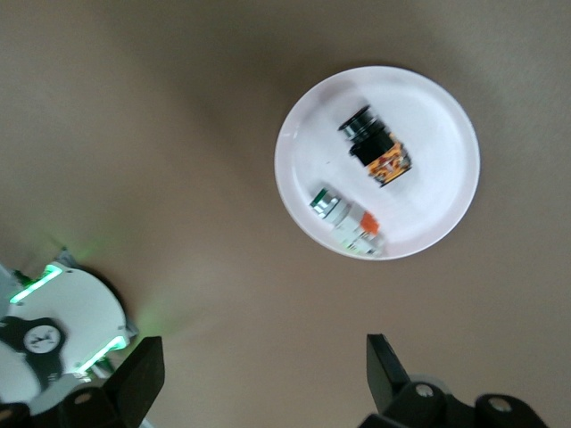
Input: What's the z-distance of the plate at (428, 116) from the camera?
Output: 29.5 centimetres
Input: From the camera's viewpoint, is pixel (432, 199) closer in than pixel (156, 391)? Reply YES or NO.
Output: NO
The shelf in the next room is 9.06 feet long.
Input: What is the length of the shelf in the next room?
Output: The shelf in the next room is 9.06 feet long.
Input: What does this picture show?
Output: Two small objects rest on a round white plate on a plain tan surface, with dark gripper fingers at the bottom edge and a white device with green lights at the left.
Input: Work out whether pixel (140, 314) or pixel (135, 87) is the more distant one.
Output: pixel (140, 314)
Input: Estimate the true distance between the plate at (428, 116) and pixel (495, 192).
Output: 9.1 centimetres
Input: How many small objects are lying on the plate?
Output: Two
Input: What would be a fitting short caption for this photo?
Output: Robot gripper above a tabletop
